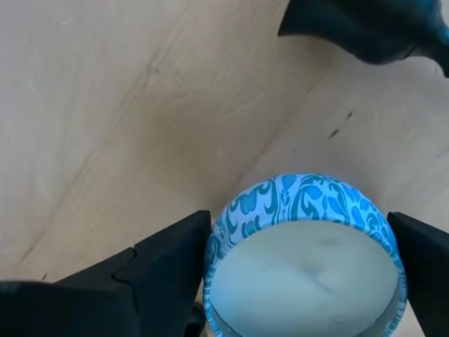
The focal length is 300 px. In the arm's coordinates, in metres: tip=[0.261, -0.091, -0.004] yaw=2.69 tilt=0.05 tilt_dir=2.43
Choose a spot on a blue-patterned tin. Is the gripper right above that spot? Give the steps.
Blue-patterned tin: pixel (305, 257)
Going straight down, the gripper lands at: (297, 224)
Error right in the picture ≈ 0.000 m
Error up in the picture ≈ -0.002 m
Picture right, in the arm's axes = (cos(yaw), sin(yaw)) = (cos(2.69), sin(2.69)) = (-0.900, 0.436)
Picture up, in the arm's axes = (-sin(yaw), cos(yaw)) = (-0.436, -0.900)
Move = error right · picture right + error up · picture up = 0.000 · (-0.900, 0.436) + (-0.002) · (-0.436, -0.900) = (0.001, 0.002) m
Goal = tip + move = (0.261, -0.091) + (0.001, 0.002) = (0.262, -0.089) m
Length of the move = √(0.001² + 0.002²) = 0.002 m
Lined up (within 0.02 m)? 0.002 < 0.02, so yes
